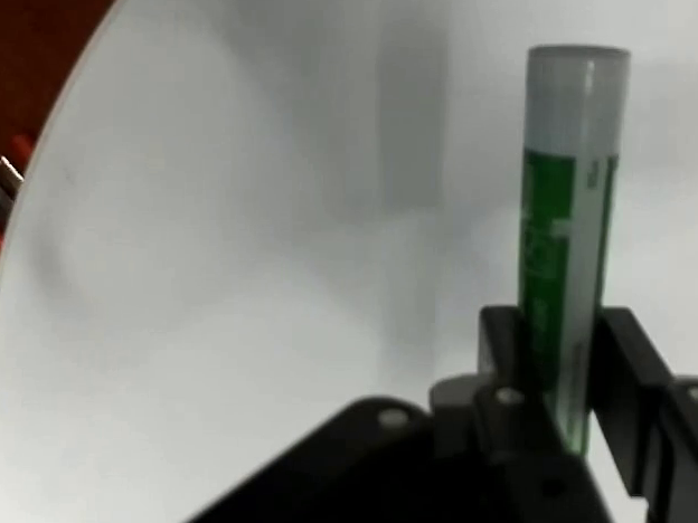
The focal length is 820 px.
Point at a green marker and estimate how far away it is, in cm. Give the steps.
Location: (575, 72)
Edge pixels: (520, 244), (605, 251)
Span in pixels = √((605 − 520)² + (251 − 244)²) = 85 px
Actual span ≈ 1.5 cm
Depth = focal length × actual span / span in pixels = 820 × 1.5 / 85 = 14.5 cm
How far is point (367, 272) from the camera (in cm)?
26.0
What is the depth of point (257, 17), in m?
0.230
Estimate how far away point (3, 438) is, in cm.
28.3
